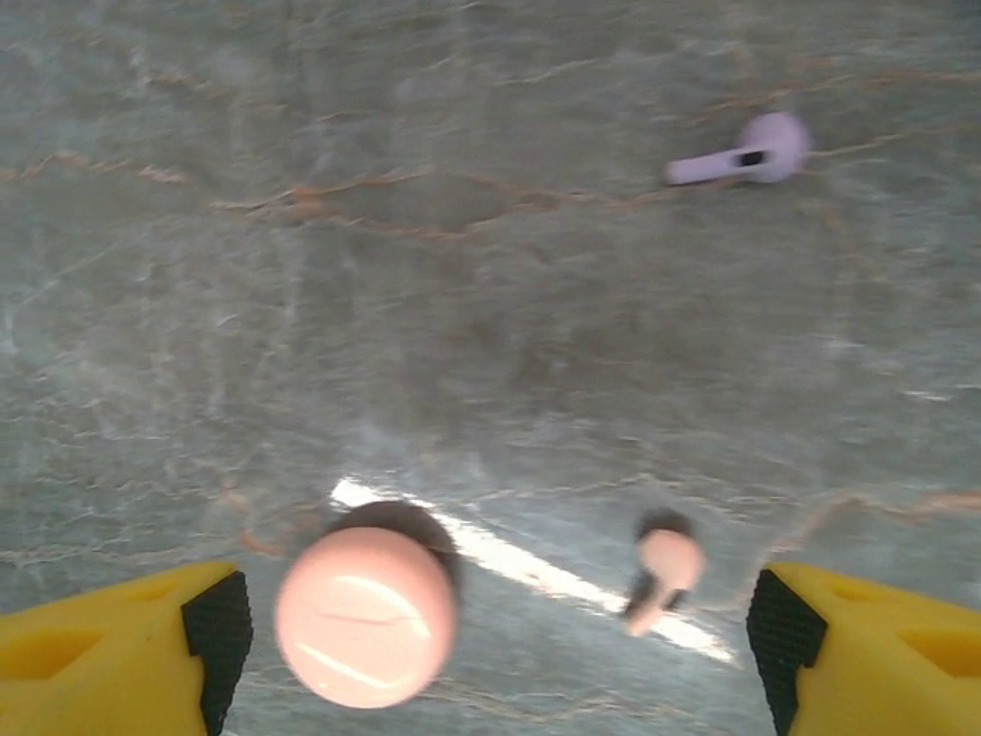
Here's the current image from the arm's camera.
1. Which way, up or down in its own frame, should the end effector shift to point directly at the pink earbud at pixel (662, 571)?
down
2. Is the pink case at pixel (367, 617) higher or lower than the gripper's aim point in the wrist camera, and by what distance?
0.056 m down
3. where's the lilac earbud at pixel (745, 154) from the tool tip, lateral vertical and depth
0.060 m to the right, then 0.055 m up, then 0.083 m forward
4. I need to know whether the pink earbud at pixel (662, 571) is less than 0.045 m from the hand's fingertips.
no
